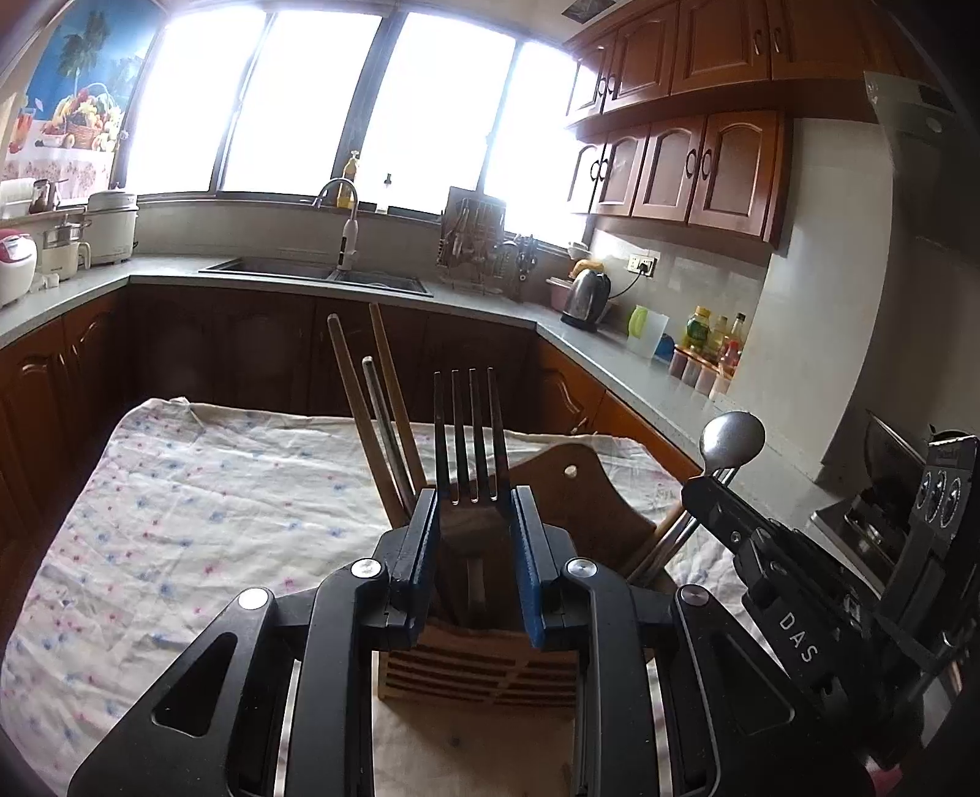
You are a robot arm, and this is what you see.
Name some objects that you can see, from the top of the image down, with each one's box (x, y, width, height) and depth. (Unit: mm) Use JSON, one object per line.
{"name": "yellow soap bottle", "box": [336, 150, 23, 60], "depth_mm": 1379}
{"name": "chrome faucet", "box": [313, 177, 45, 93], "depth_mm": 1365}
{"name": "kitchen sink", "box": [203, 257, 228, 39], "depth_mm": 1269}
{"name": "electric kettle", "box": [561, 269, 50, 62], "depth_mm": 1307}
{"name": "condiment bottle", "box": [682, 306, 28, 47], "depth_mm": 1102}
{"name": "condiment bottle", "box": [704, 315, 25, 49], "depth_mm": 1066}
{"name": "wooden cutting board", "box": [437, 442, 219, 189], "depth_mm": 185}

